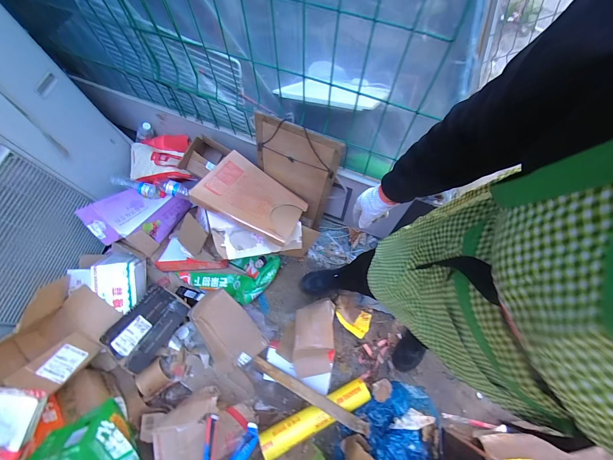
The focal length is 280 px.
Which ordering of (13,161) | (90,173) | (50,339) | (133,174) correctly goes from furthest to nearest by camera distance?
(133,174) > (90,173) > (50,339) > (13,161)

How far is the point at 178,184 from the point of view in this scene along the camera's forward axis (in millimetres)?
1264

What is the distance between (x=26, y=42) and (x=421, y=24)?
115.6 cm

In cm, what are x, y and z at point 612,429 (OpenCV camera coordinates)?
(21.7, 14.2, 19.6)

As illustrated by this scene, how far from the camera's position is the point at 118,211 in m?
1.196

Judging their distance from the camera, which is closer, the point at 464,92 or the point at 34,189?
the point at 464,92

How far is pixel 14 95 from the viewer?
85.5cm

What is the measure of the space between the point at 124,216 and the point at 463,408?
162.6 cm

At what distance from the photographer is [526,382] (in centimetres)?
31.1

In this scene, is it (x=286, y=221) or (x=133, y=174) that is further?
(x=133, y=174)

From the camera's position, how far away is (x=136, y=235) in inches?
46.50

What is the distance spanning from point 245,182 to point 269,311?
588mm

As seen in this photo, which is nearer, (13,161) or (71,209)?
(13,161)

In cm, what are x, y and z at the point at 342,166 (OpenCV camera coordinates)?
(13.3, -23.8, 103.0)

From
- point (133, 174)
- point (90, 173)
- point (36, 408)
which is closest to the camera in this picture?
point (36, 408)

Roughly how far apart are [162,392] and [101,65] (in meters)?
1.355

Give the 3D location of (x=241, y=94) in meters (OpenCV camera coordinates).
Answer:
(-0.222, -0.460, 0.937)

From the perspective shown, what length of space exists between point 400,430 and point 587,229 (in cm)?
117.9

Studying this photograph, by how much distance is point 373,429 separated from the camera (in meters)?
1.081

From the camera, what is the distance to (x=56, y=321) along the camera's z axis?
1.009 m

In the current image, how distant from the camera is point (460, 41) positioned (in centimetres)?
52.1

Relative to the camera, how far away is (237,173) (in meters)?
1.047

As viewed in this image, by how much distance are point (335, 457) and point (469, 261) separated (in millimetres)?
1055
